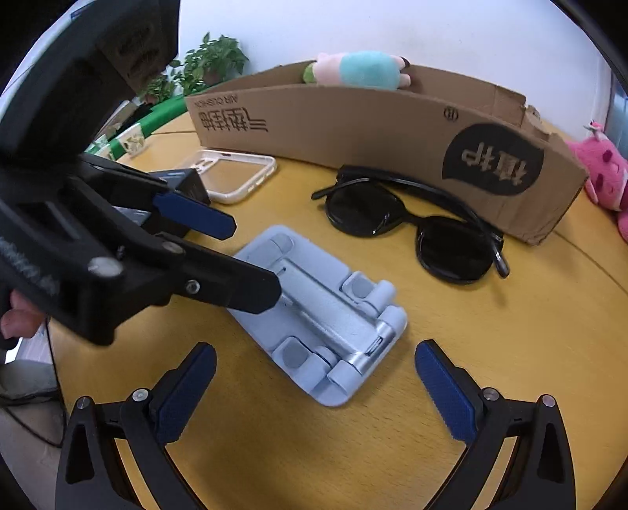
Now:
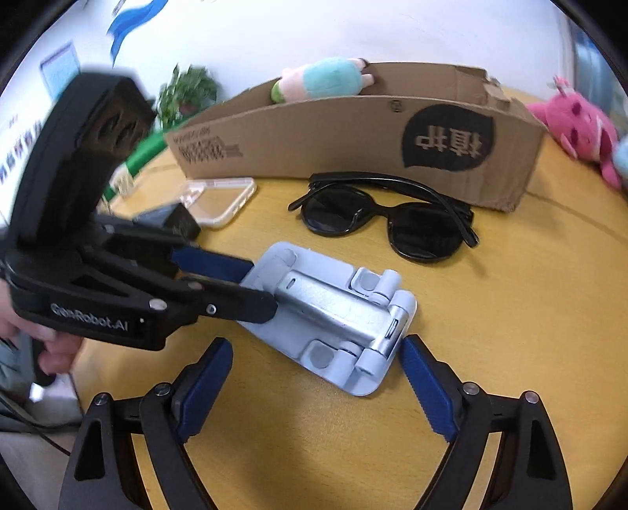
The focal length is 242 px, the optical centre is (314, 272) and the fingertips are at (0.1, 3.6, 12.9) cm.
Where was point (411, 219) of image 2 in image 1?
[441, 234]
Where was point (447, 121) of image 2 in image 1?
[497, 142]
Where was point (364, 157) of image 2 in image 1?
[402, 159]
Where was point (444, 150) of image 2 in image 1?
[487, 170]
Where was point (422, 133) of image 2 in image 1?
[470, 149]
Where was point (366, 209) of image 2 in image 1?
[396, 213]
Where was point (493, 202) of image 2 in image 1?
[521, 233]
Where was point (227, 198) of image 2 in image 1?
[243, 174]
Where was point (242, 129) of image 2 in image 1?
[270, 103]
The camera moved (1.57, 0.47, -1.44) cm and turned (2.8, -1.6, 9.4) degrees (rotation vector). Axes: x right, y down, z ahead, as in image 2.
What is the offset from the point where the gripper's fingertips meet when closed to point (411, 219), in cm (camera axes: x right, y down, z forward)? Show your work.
In image 1: (441, 234)
Lens distortion: too large to triangulate
Depth by eye ≈ 15.7 cm
Right of the camera ≈ 6.8 cm
Down from the camera ≈ -3.7 cm
From the fingertips = (right, down, depth) - fingertips = (6.8, -3.7, 15.7) - (0.1, 3.6, 12.9) = (6.7, -7.3, 2.8) cm
Between the fingers? no
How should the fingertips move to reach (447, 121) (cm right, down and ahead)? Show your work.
In image 1: (497, 142)
Lens distortion: too large to triangulate
Depth by eye ≈ 11.4 cm
Right of the camera ≈ 8.4 cm
Down from the camera ≈ -9.6 cm
From the fingertips = (right, down, depth) - fingertips = (8.4, -9.6, 11.4) - (0.1, 3.6, 12.9) = (8.3, -13.2, -1.5) cm
Between the fingers? no
